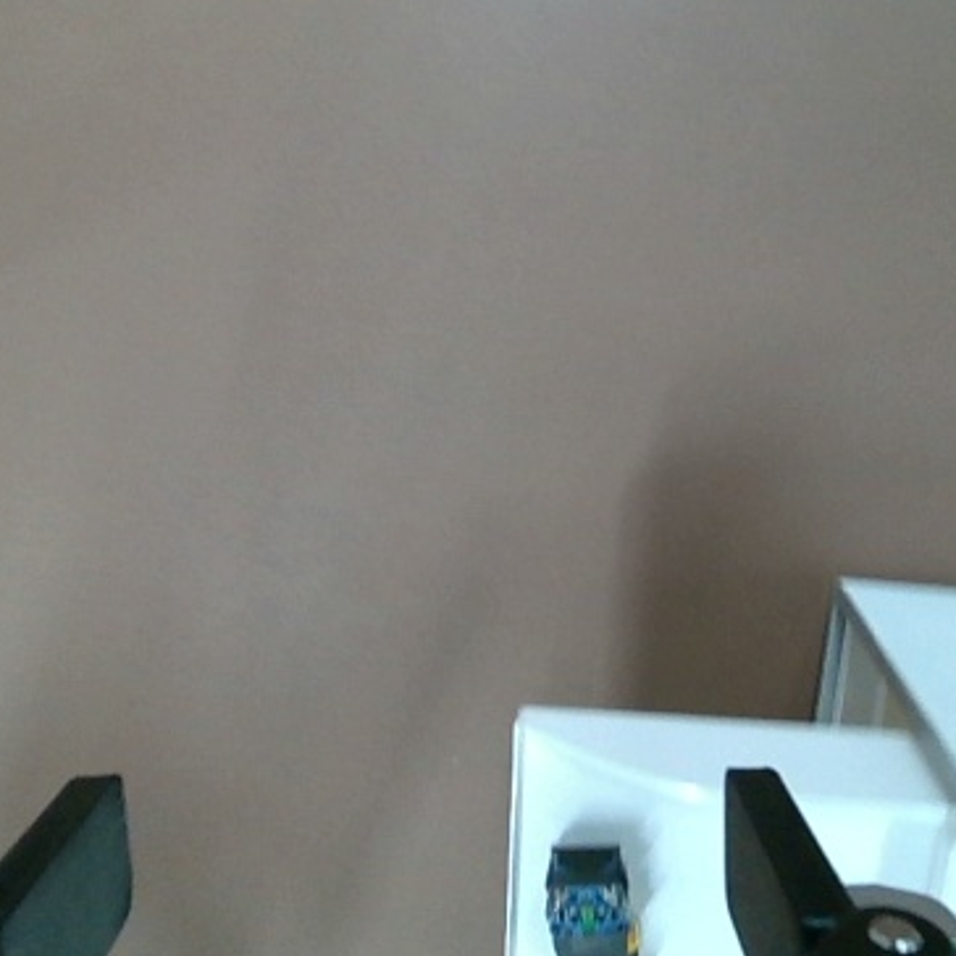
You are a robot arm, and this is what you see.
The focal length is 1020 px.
(1) Looking at the image, how far left or right of the fingertips is the spot at (586,931)? Answer in a sentence.
Solution: The lateral move that lines the hand up with the spot at (586,931) is 2.2 inches to the right.
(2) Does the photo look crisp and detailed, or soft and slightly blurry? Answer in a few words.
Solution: Soft and slightly blurry
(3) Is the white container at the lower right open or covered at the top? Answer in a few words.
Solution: Open at the top
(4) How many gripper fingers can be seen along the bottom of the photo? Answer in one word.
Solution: Two
(5) How far is it, along the gripper's heading, from the fingertips to the spot at (586,931)? Answer in a sentence.
Solution: The gripper's remaining advance to be level with the spot at (586,931) is 10.3 inches.
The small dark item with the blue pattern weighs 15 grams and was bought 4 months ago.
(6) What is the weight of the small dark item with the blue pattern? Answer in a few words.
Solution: 15 grams
